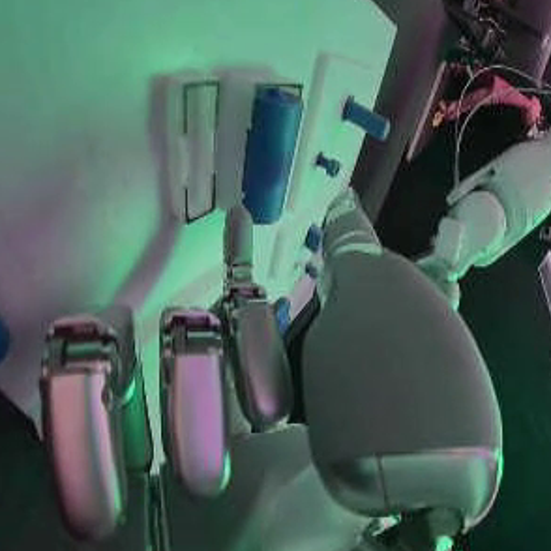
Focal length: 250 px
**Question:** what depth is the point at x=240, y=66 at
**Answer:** Approximately 11.3 centimetres

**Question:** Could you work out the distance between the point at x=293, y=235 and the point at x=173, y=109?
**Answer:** Approximately 17.9 centimetres

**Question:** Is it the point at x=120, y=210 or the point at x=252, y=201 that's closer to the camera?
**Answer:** The point at x=120, y=210

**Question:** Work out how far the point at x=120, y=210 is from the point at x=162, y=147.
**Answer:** Approximately 3.0 centimetres

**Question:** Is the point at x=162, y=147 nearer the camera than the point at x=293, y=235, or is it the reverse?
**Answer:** The point at x=162, y=147

